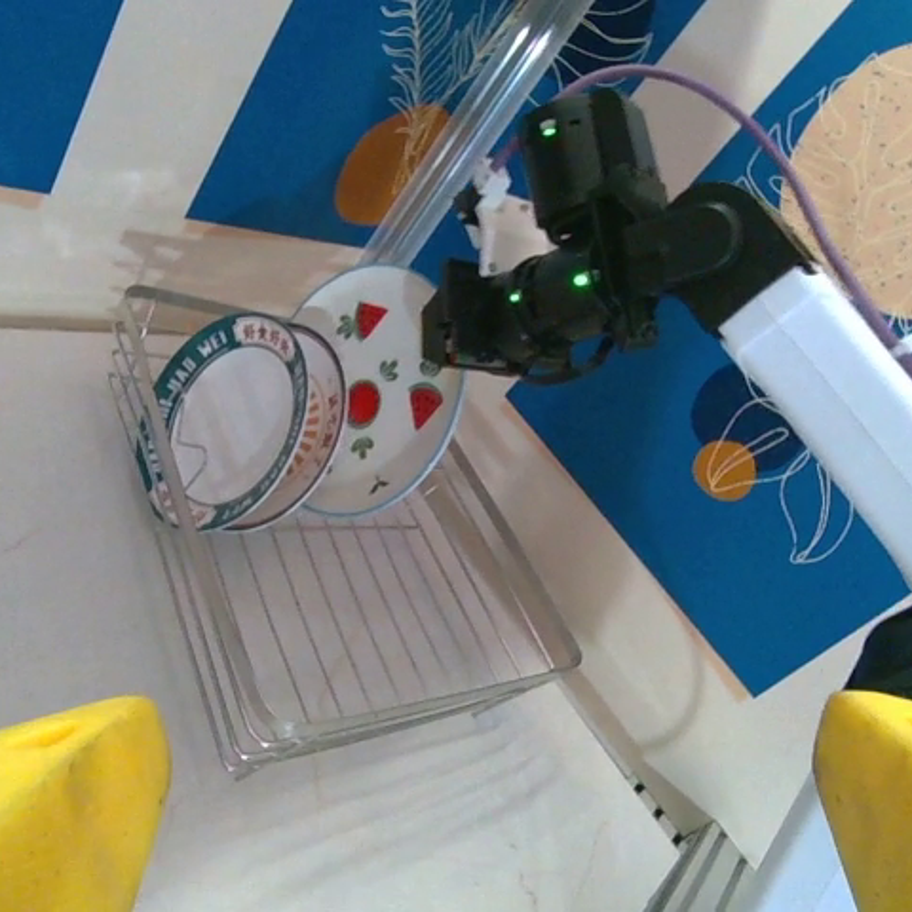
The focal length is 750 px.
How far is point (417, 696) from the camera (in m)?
0.647
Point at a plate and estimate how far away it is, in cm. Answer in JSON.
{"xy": [403, 403], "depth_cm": 61.7}
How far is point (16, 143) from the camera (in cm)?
55.1
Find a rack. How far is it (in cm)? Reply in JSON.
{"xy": [331, 631], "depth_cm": 63.6}
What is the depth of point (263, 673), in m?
0.565
